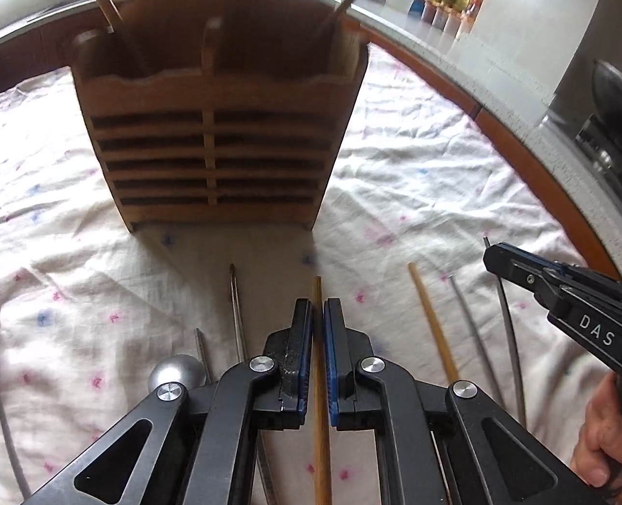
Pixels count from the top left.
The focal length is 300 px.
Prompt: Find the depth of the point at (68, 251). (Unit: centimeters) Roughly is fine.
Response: Approx. 17 centimeters

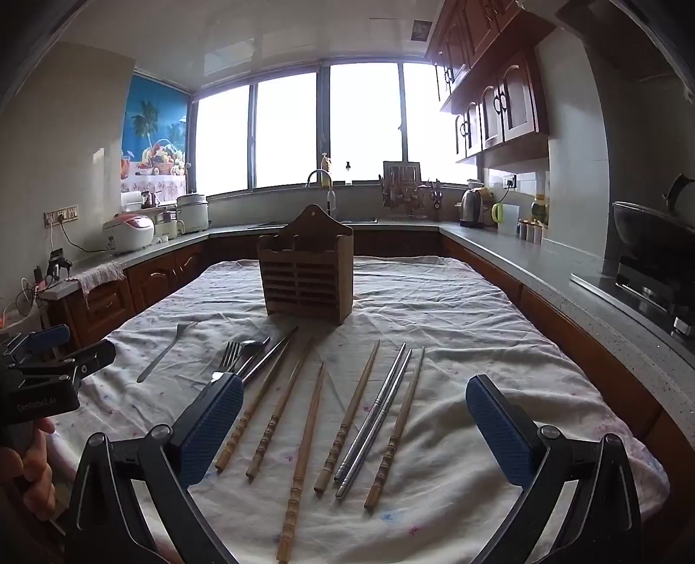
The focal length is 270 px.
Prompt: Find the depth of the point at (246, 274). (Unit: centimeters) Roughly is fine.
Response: Approx. 80 centimeters

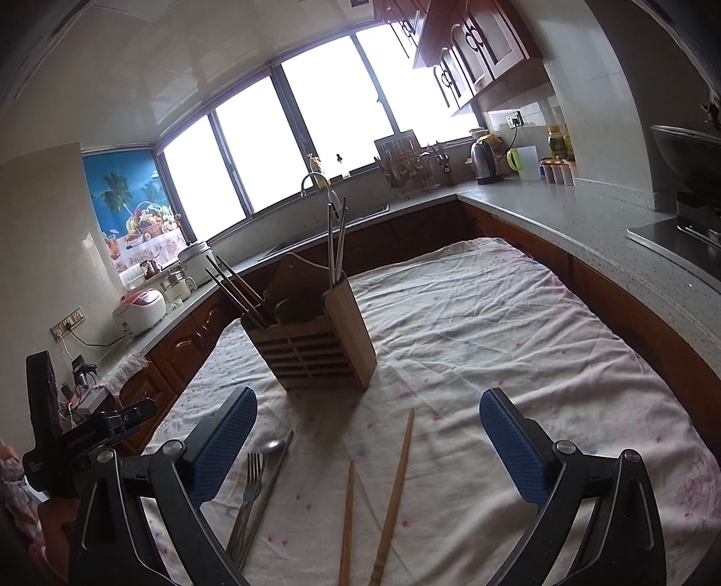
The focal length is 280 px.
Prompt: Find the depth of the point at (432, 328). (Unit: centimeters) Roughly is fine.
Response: Approx. 42 centimeters

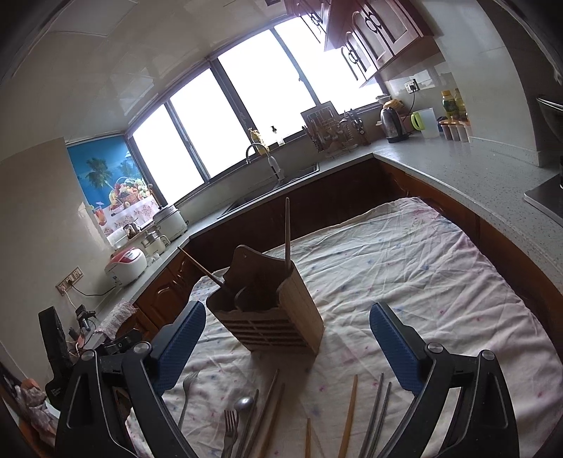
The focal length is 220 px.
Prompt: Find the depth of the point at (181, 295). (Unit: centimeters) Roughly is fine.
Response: Approx. 131 centimeters

